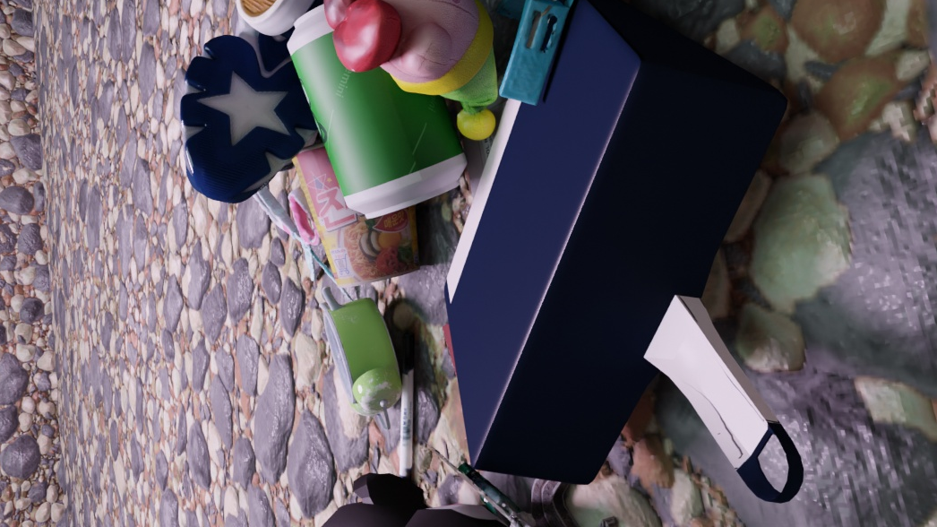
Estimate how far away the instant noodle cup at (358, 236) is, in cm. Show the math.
Endpoints: (321, 145), (371, 281)
True size: about 11.5 cm
Size in pixels = sqrt((371 - 321)^2 + (281 - 145)^2) = 145 px
Focal length: about 820 px
Depth = focal length * true size / size in pixels = 820 * 11.5 / 145 = 65.0 cm
